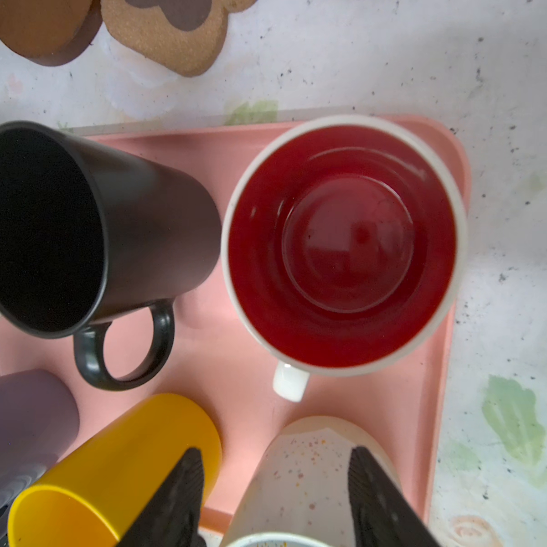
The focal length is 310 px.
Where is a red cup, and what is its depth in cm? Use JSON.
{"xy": [346, 221], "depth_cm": 17.0}
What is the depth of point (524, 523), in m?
0.182
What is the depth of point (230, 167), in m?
0.196
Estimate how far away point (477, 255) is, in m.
0.167
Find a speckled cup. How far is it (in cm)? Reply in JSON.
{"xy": [294, 508], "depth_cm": 12.6}
